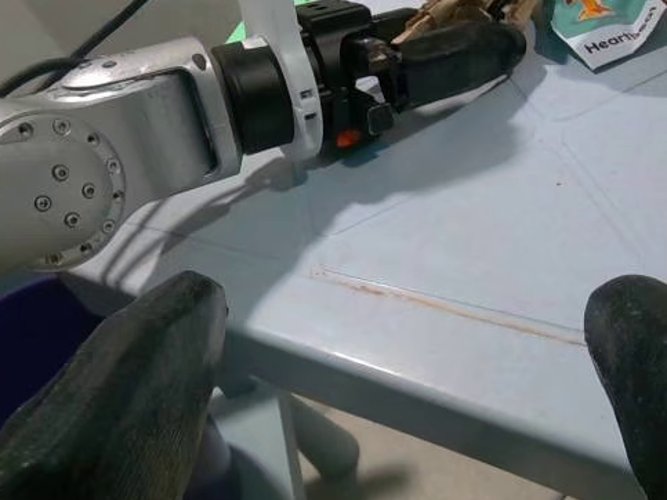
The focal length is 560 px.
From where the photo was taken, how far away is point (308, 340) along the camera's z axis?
0.662ft

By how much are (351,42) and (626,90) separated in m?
0.118

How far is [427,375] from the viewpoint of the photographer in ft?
0.573

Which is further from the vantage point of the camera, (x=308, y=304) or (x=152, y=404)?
(x=308, y=304)

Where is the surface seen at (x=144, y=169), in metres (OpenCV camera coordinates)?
(-0.073, -0.031, 0.221)

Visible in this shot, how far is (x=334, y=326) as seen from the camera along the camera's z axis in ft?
0.662

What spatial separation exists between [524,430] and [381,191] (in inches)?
4.87

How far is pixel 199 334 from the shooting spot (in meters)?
0.088

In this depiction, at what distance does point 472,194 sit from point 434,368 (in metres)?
0.080

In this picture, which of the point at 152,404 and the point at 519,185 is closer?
the point at 152,404

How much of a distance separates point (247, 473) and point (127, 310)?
2.197ft

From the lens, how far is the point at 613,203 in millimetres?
194

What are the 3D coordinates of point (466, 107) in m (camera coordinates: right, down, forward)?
(0.063, -0.067, 0.265)

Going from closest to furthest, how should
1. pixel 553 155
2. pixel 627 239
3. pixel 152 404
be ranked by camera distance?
pixel 152 404 → pixel 627 239 → pixel 553 155

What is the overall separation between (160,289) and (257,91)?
15.6cm

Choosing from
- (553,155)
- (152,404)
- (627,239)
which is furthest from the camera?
(553,155)

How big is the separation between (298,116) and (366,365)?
0.358 feet

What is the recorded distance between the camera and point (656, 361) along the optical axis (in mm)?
75

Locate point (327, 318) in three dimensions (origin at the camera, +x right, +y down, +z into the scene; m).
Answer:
(-0.002, 0.025, 0.206)

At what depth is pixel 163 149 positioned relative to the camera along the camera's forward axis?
0.223 meters

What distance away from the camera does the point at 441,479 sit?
85.8cm

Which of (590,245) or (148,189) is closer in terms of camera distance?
(590,245)

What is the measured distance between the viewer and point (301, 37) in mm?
235
